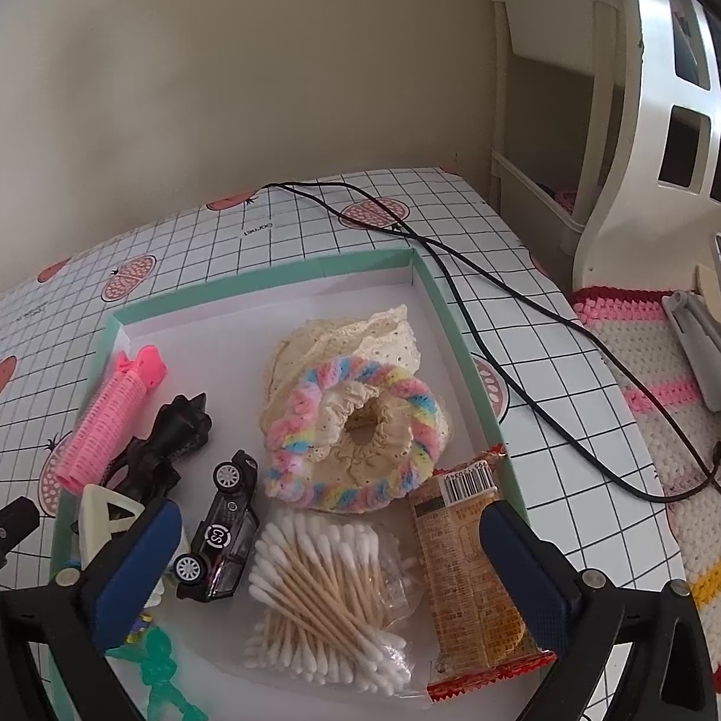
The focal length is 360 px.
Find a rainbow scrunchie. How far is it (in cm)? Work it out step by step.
Position in the image: (290, 437)
Edge pixels: (267, 434), (437, 434)
Span in the image = 437 − 267 = 170 px
True span ≈ 6.0 cm
Depth = focal length × true span / span in the image = 360 × 6.0 / 170 = 12.7 cm
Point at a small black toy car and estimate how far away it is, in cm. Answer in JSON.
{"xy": [208, 572], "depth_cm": 12.8}
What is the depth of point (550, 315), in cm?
21.5
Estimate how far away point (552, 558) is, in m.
0.070
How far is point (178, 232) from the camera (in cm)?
35.6
